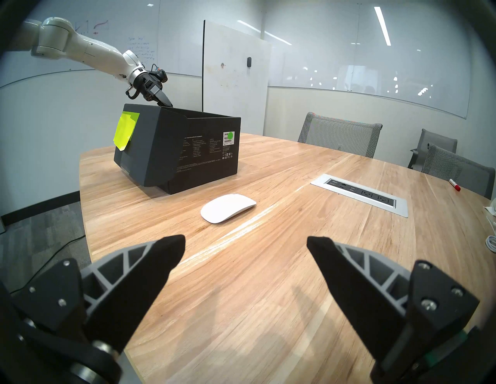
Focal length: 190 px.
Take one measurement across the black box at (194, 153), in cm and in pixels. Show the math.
Actual size ≈ 27.0 cm
Opposite edges: (127, 144), (237, 160)
Size in the image = sqrt((237 - 127)^2 + (160 - 144)^2) = 111 px
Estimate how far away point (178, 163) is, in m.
0.388
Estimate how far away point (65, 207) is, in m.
1.576
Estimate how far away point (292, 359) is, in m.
0.139
